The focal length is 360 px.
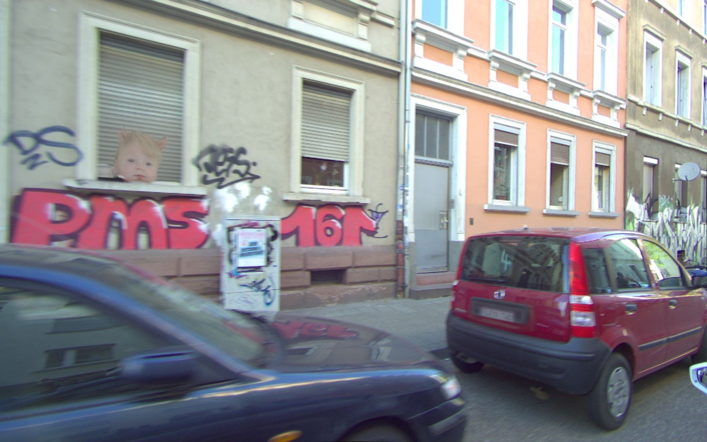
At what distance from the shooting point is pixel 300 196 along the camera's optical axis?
5.84m

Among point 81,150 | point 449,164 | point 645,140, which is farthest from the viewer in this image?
point 645,140

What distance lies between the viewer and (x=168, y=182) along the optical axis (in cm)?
514

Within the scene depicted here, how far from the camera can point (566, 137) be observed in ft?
32.5

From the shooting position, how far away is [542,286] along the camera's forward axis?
4064mm

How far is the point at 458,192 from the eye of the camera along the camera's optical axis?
7833mm

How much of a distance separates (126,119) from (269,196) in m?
2.10

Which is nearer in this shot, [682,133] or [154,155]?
[154,155]

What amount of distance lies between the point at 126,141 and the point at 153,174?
2.66ft

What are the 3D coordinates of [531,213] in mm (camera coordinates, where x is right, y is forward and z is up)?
(4405, 9122, 245)

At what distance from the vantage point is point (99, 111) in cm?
467

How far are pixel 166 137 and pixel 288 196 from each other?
6.64ft

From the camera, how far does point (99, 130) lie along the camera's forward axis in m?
4.72

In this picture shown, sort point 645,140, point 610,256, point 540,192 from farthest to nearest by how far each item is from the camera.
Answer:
point 645,140 → point 540,192 → point 610,256

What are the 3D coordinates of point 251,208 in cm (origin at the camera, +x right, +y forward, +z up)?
(-160, 552, 22)

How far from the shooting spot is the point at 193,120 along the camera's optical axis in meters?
5.08

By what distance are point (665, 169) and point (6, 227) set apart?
17840 millimetres

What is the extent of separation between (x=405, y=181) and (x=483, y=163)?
239cm

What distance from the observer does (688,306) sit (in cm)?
375

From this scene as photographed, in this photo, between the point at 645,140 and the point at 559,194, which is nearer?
the point at 559,194

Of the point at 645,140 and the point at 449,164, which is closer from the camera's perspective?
the point at 449,164

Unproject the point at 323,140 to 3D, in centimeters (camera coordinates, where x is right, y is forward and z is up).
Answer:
(-58, 629, 138)

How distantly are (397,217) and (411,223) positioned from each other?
444 mm
